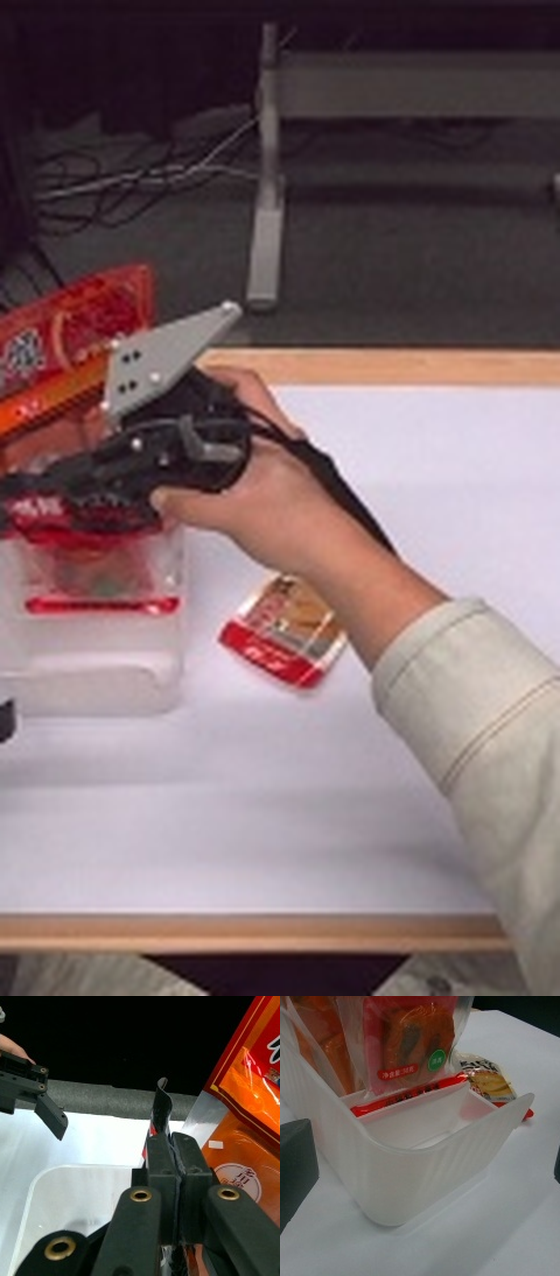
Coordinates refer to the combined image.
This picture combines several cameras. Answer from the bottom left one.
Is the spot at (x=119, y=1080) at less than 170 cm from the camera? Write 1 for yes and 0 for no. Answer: 1
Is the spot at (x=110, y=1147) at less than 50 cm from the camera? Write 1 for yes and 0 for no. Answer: 1
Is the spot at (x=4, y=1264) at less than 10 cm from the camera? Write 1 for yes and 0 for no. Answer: 0
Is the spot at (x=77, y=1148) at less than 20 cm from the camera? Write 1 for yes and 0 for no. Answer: 0
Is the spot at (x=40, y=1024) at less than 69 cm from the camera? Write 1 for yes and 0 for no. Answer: 0
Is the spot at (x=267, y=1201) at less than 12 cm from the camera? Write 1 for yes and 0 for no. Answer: 0
